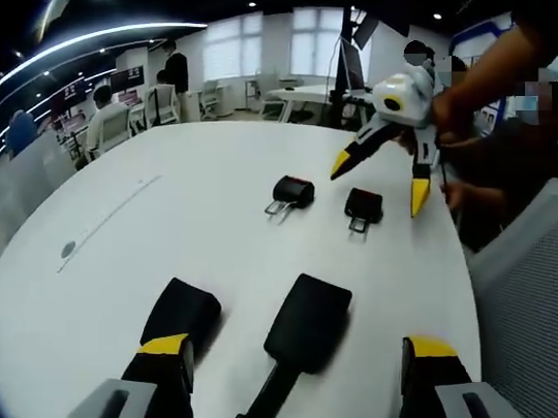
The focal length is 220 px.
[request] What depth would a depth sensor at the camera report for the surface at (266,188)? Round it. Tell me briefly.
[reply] Somewhere near 0.35m.
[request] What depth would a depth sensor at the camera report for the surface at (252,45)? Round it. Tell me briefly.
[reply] Somewhere near 3.31m.
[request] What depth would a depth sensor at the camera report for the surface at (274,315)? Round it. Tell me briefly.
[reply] Somewhere near 0.18m.
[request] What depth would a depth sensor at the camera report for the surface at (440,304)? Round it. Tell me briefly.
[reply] Somewhere near 0.16m.
